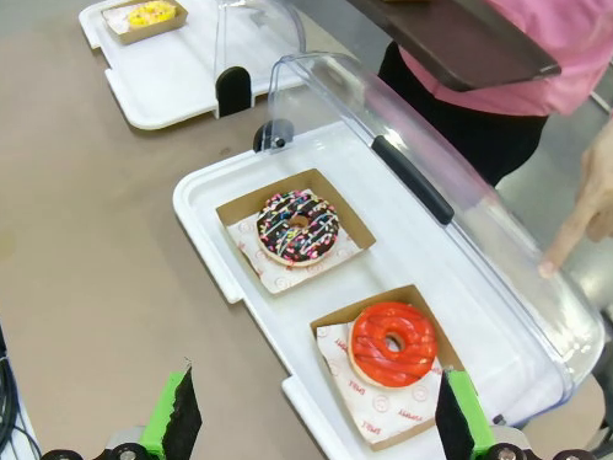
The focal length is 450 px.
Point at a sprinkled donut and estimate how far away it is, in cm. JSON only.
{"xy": [297, 223], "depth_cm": 49.9}
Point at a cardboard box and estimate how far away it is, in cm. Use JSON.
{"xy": [311, 180], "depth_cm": 55.0}
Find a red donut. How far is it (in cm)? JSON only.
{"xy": [398, 362], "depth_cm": 42.4}
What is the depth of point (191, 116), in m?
0.593
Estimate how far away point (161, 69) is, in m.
0.672
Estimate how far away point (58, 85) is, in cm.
63.9
